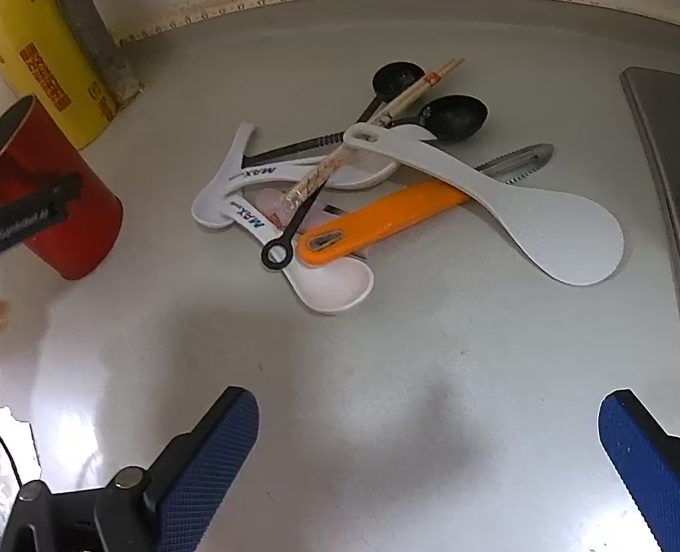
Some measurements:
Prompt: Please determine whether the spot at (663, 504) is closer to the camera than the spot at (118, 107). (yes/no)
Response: Yes

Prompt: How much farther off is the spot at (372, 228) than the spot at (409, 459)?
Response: 1.8in

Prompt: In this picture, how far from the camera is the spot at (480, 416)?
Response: 7.9in

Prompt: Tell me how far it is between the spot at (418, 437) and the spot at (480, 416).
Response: 1.4in

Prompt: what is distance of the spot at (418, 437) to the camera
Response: 8.0in

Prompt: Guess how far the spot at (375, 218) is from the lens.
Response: 9.8in

